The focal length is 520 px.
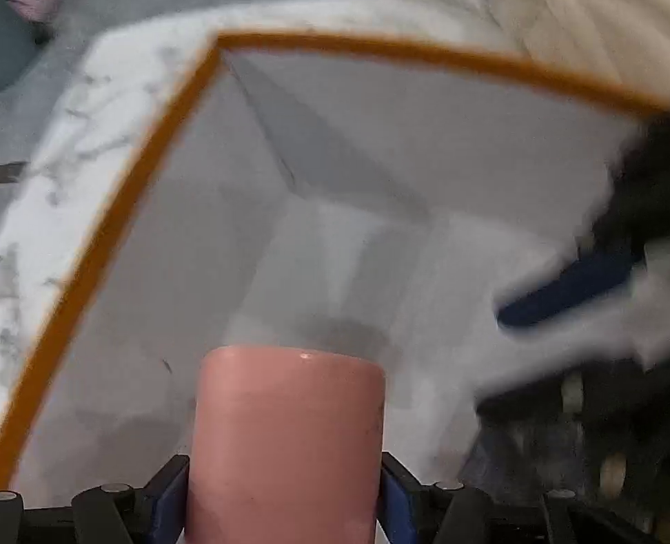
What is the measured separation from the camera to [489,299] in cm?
22.0

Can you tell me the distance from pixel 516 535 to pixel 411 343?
138 mm

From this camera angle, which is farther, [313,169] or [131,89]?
[131,89]

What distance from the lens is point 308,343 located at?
0.230 meters

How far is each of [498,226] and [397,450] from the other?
0.366 feet

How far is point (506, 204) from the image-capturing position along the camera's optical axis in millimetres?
224

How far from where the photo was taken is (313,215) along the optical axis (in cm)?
25.8

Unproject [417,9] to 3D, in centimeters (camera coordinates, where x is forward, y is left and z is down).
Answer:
(31.2, -5.8, -17.8)

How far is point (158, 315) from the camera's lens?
7.86 inches

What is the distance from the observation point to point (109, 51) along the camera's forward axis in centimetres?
37.9

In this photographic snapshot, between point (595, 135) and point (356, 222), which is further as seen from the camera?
point (356, 222)

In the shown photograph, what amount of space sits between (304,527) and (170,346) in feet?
0.438

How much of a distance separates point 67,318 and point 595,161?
20.6cm

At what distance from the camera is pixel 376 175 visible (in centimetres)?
24.5

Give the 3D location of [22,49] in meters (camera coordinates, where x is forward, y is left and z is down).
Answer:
(1.141, 0.840, -0.656)

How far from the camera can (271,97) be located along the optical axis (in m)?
0.215

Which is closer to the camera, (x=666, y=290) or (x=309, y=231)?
(x=666, y=290)

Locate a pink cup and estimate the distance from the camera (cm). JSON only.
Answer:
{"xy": [288, 469], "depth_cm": 9.9}
